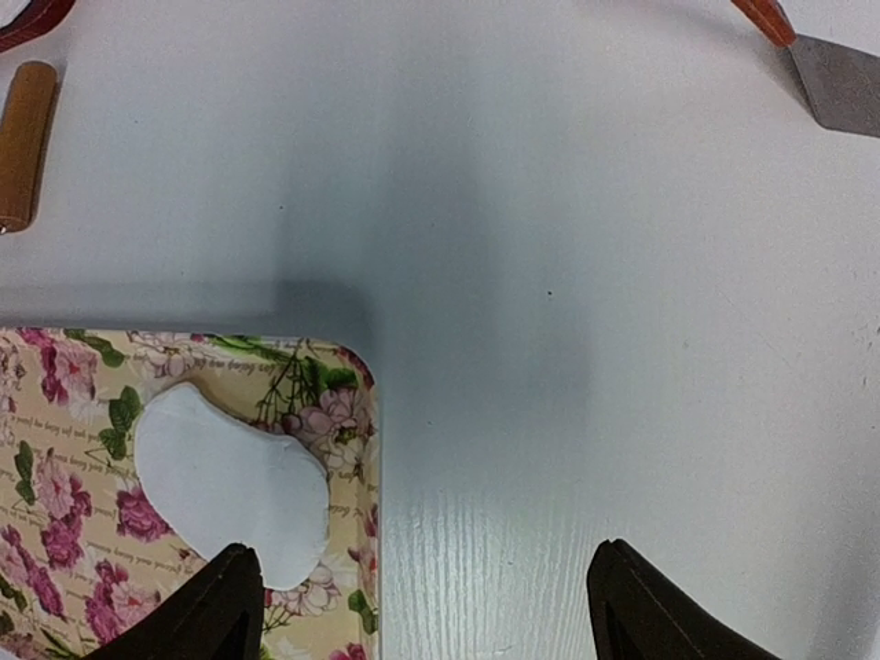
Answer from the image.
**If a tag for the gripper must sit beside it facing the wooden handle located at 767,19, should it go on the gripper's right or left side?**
right

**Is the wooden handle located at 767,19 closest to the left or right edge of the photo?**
right

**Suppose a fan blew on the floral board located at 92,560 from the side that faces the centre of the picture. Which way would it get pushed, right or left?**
left

